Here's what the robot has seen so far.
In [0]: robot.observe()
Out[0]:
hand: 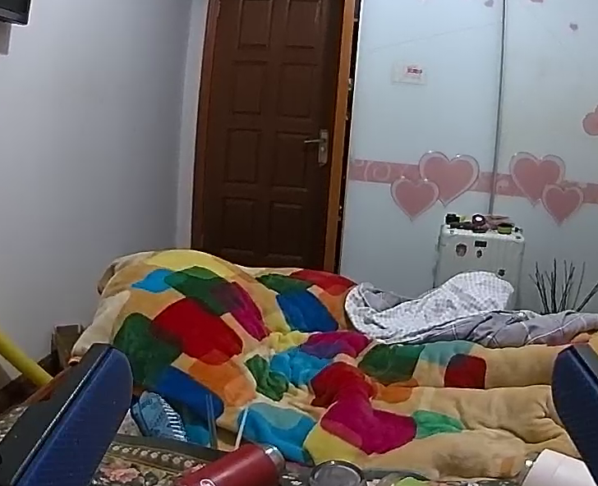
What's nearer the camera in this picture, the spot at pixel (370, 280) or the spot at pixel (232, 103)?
The spot at pixel (370, 280)
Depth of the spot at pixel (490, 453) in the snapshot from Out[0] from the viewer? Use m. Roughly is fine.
About 0.7 m
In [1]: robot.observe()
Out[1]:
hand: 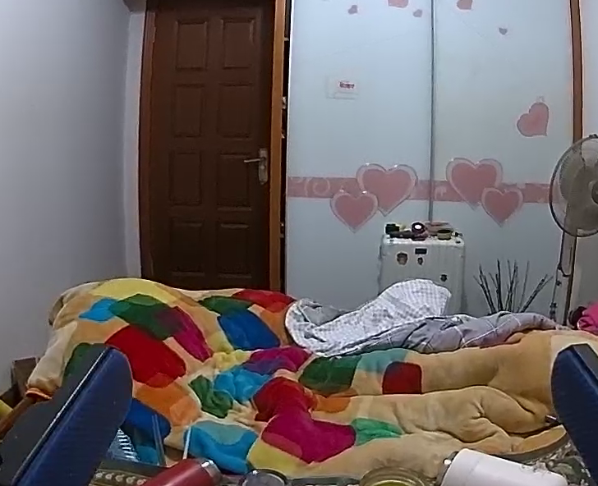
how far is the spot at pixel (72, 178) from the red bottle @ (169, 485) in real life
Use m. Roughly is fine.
About 2.1 m
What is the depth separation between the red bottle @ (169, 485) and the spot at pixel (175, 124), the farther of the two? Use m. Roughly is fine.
About 2.4 m
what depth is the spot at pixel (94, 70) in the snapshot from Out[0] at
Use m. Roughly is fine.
About 1.9 m
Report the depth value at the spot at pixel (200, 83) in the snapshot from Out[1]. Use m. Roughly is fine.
About 2.8 m
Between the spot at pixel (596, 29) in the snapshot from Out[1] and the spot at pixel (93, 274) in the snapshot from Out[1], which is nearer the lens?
The spot at pixel (596, 29) in the snapshot from Out[1]
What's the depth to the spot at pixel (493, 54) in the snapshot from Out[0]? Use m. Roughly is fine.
About 2.1 m
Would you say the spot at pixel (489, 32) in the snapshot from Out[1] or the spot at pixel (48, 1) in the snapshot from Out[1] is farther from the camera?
The spot at pixel (489, 32) in the snapshot from Out[1]
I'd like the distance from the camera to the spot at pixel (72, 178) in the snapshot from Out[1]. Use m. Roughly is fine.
About 2.3 m
